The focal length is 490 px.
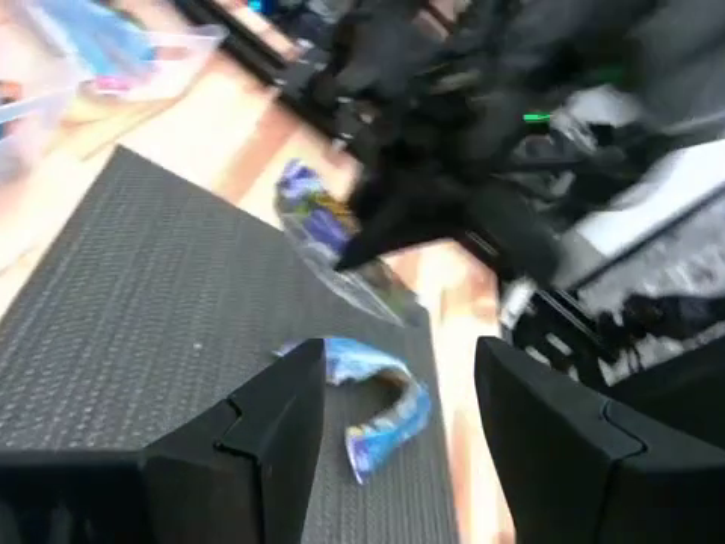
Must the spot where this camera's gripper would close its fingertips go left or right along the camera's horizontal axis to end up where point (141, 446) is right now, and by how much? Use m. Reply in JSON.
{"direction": "left", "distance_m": 0.137}

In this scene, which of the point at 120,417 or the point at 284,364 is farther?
the point at 120,417

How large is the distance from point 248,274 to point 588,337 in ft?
1.987

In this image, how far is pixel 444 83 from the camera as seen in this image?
21.9 cm

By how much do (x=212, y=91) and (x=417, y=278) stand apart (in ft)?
1.051

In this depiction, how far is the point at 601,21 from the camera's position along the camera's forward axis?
0.217 m

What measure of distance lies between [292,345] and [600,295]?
2.912 metres

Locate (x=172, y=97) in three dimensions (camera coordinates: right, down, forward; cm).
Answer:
(-19.5, -17.9, 50.0)

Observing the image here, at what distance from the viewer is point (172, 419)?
30.1 cm

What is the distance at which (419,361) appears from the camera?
0.494 meters

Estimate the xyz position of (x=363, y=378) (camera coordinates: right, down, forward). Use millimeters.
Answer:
(1, 93, 427)

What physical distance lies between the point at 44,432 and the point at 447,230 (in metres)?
0.241

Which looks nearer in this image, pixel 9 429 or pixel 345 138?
pixel 9 429

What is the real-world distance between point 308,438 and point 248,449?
0.027m

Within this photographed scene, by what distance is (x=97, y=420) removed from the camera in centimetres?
27.3

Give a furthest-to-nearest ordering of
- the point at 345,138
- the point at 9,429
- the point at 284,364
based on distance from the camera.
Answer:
the point at 345,138
the point at 9,429
the point at 284,364

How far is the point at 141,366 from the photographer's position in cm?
30.9

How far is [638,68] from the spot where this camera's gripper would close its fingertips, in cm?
16.3

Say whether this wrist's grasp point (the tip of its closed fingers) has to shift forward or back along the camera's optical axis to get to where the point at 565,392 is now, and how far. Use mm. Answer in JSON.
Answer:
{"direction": "back", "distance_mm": 32}

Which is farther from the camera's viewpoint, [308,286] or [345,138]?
[345,138]

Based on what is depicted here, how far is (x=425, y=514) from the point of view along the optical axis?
384 millimetres

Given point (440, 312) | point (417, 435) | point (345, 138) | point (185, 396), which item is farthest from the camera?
point (345, 138)

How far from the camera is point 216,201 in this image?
0.446 m

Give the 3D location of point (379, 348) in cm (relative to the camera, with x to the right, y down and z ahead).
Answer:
(1.7, 7.3, 46.9)

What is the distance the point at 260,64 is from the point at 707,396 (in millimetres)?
2212

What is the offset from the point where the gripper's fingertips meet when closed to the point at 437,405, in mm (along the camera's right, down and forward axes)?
(63, 109, 364)

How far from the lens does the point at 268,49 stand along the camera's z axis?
2.217 ft
